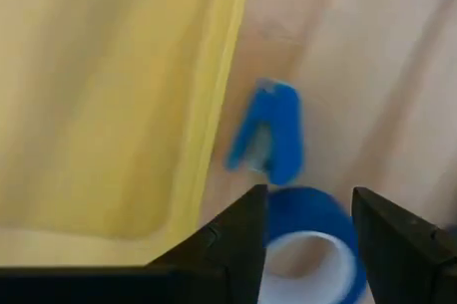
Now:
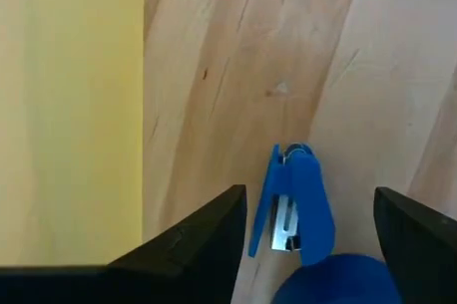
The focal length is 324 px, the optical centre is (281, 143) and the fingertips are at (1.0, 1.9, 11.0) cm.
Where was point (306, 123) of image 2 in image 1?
[291, 66]
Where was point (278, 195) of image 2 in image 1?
[261, 123]
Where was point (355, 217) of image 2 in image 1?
[320, 156]
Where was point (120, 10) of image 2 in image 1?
out of view
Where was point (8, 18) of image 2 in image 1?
out of view
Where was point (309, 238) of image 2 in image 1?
[280, 163]
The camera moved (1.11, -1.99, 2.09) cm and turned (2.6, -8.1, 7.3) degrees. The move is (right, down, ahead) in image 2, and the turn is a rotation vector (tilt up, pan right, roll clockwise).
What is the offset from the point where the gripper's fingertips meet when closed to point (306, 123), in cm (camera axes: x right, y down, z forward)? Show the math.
In image 1: (291, 66)
Lens distortion: small
Without the rotation = (291, 66) rotated by (-2.6, 8.1, -7.3) degrees = (328, 77)
Parallax in y = 77 - 123 = -46 px
Pixels from centre = 77 - 143 = -66 px
Depth = (focal length * move down - pixels from centre * move ahead) / parallax = (324 * (-1.99) - (-66) * 2.09) / (-46) = (-644.76 - (-137.94)) / (-46) = -506.82 / (-46) = 11.0 cm
Right of the camera = (x - centre x) * depth / focal length = (306 - 281) * 11.0 / 324 = 0.8 cm
Down from the camera = (y - centre y) * depth / focal length = (123 - 143) * 11.0 / 324 = -0.7 cm
Offset = (right, down, depth) - fingertips = (0.8, -0.7, 11.0) - (1.0, 1.9, 11.0) = (-0.2, -2.6, 0.0) cm
Between the fingers? no
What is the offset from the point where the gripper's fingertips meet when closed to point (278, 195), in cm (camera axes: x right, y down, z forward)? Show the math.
In image 1: (261, 123)
Lens distortion: small
Without the rotation = (261, 123) rotated by (-2.6, 8.1, -7.3) degrees = (305, 137)
Parallax in y = 137 - 195 = -58 px
Pixels from centre = 137 - 143 = -6 px
Depth = (focal length * move down - pixels from centre * move ahead) / parallax = (324 * (-1.99) - (-6) * 2.09) / (-58) = (-644.76 - (-12.54)) / (-58) = -632.22 / (-58) = 10.9 cm
Right of the camera = (x - centre x) * depth / focal length = (278 - 281) * 10.9 / 324 = -0.1 cm
Down from the camera = (y - centre y) * depth / focal length = (195 - 143) * 10.9 / 324 = 1.7 cm
Offset = (right, down, depth) - fingertips = (-0.1, 1.7, 10.9) - (1.0, 1.9, 11.0) = (-1.1, -0.2, -0.1) cm
Between the fingers? yes
